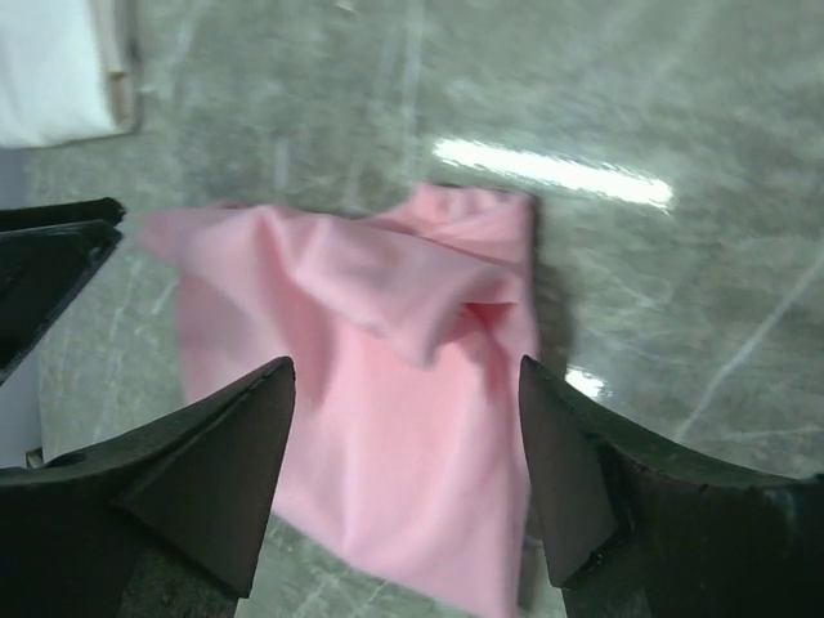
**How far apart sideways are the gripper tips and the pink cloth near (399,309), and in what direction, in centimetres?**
0.3 left

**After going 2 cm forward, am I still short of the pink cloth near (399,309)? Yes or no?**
Yes

